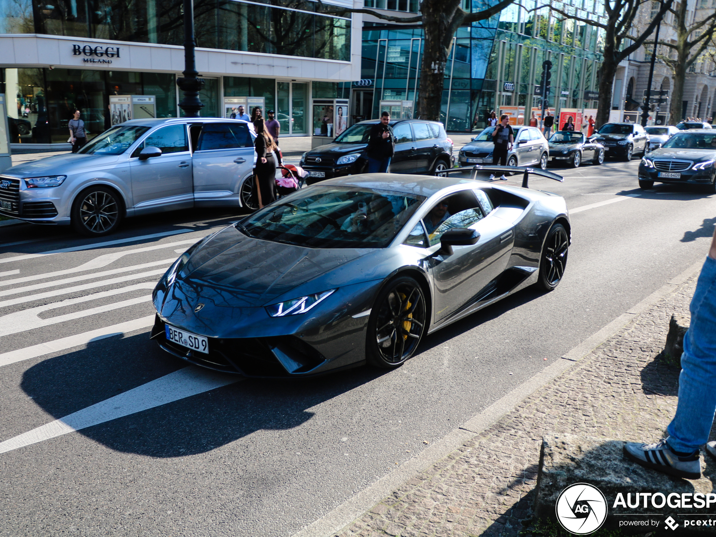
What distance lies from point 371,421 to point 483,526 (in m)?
1.19

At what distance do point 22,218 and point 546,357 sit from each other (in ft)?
24.8

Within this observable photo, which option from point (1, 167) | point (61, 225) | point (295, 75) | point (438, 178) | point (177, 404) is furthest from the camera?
point (295, 75)

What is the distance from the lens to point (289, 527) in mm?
2855

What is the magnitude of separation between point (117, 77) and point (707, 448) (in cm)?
2908

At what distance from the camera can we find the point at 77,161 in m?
9.40

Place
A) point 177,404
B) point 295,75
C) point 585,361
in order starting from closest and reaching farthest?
point 177,404 < point 585,361 < point 295,75

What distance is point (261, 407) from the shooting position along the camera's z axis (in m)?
4.01

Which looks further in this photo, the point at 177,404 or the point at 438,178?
the point at 438,178

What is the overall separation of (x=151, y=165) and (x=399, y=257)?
669 cm

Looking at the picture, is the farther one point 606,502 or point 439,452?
point 439,452

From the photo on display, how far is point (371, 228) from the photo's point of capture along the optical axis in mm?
4945

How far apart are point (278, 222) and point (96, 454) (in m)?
2.52

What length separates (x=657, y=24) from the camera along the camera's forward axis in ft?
117

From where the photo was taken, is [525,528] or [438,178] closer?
[525,528]

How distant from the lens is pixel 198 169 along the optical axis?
1066cm

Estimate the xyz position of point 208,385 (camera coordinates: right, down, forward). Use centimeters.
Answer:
(-102, 80, 429)

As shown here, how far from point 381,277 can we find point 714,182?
15293 mm

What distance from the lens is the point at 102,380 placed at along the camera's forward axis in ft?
14.1

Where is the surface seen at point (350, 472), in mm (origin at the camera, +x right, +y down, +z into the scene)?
(-42, 1081, 3332)

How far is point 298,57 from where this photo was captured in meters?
33.6

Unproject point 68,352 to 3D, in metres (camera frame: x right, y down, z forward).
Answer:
(-2.23, 0.64, 4.80)

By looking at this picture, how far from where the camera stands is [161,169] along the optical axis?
10.2m
